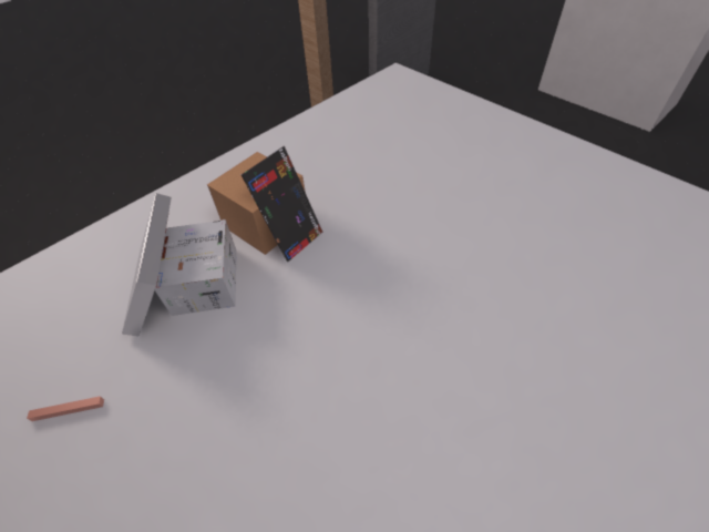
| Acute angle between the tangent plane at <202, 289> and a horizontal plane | 90 deg |
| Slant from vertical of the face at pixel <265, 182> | 22 deg |
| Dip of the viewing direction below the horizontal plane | 50 deg |
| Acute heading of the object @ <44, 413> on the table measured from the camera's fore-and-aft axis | 81 deg |
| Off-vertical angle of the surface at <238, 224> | 0 deg |
